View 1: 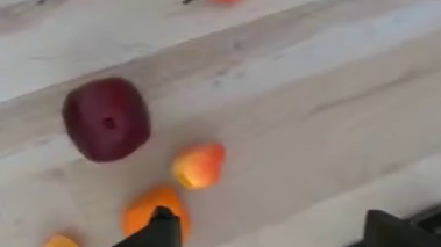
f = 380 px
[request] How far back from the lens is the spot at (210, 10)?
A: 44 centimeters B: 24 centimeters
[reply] B: 24 centimeters
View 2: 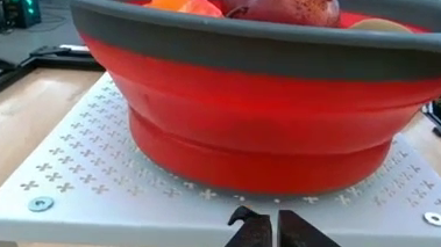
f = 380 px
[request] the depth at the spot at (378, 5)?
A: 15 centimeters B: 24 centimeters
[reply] B: 24 centimeters
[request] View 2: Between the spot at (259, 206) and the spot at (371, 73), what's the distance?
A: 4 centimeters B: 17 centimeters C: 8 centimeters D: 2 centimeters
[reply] C: 8 centimeters
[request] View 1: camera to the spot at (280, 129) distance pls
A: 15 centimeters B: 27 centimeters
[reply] B: 27 centimeters
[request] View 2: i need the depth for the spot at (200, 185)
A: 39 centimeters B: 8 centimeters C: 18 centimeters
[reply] C: 18 centimeters
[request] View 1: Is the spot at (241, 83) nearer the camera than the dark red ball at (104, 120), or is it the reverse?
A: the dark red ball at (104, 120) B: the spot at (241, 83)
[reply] A: the dark red ball at (104, 120)
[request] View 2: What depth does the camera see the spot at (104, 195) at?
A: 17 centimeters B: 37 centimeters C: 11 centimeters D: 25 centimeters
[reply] A: 17 centimeters
